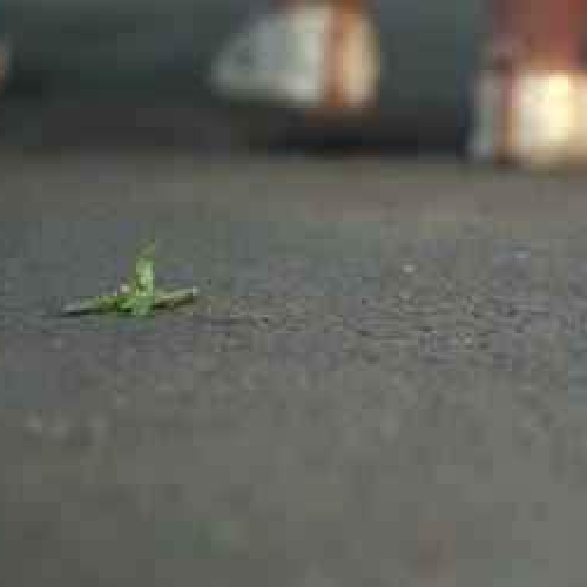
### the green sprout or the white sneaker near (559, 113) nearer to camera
The green sprout.

